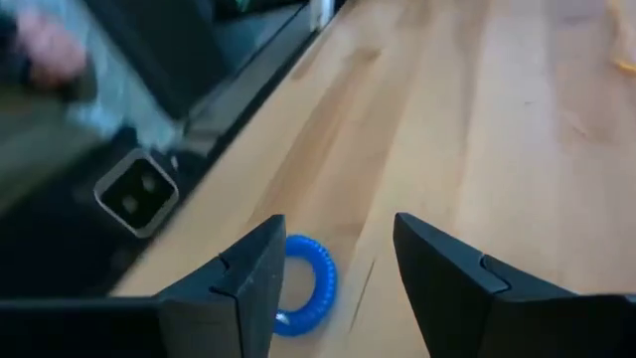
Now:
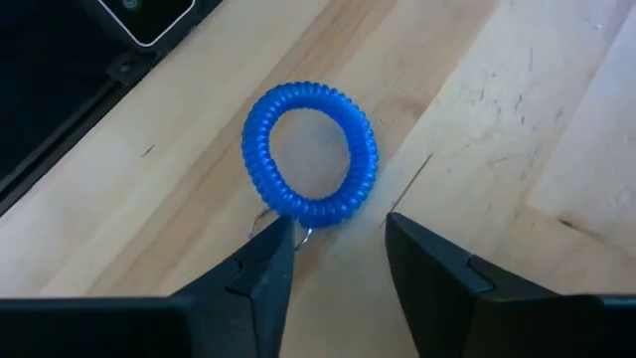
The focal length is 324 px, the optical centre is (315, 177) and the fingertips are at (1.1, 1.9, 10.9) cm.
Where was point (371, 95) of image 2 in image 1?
[321, 231]
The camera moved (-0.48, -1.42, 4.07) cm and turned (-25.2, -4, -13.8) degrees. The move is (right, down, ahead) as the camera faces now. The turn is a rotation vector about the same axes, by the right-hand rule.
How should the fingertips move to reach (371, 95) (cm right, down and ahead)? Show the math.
In image 1: (321, 231)
Lens distortion: small
Without the rotation = (321, 231) rotated by (25.2, 4, 13.8) degrees = (348, 90)
Parallax in x = 348 − 371 = -23 px
Pixels from centre = 348 − 315 = 33 px
Depth = (focal length × move right − pixels from centre × move ahead) ÷ parallax = (324 × (-0.48) − 33 × 4.07) ÷ (-23) = (-155.52 − 134.31) ÷ (-23) = -289.83 ÷ (-23) = 12.6 cm
Right of the camera = (x − centre x) × depth ÷ focal length = (371 − 315) × 12.6 ÷ 324 = 2.2 cm
Down from the camera = (y − centre y) × depth ÷ focal length = (95 − 177) × 12.6 ÷ 324 = -3.2 cm
Offset = (right, down, depth) − fingertips = (2.2, -3.2, 12.6) − (1.1, 1.9, 10.9) = (1.1, -5.1, 1.7) cm
Would closing now pinch that exact spot? no
